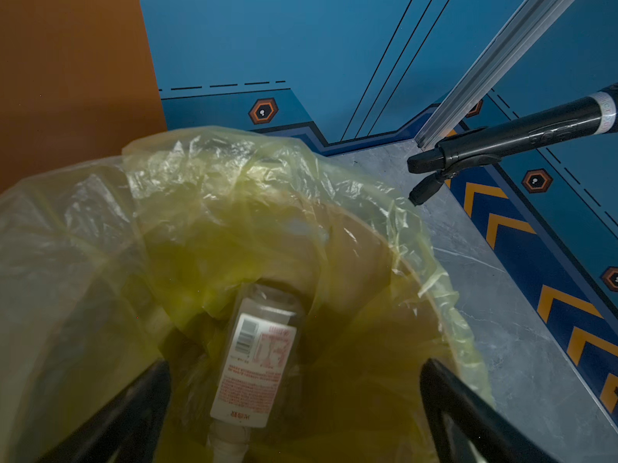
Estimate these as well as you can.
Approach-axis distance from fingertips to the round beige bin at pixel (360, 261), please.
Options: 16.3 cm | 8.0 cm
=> 8.0 cm
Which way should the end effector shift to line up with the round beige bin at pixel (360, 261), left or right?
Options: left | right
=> right
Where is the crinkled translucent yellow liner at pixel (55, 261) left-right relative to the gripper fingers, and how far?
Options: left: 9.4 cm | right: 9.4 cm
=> left: 9.4 cm
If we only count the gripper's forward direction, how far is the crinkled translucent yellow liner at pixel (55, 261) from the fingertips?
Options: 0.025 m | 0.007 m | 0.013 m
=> 0.025 m
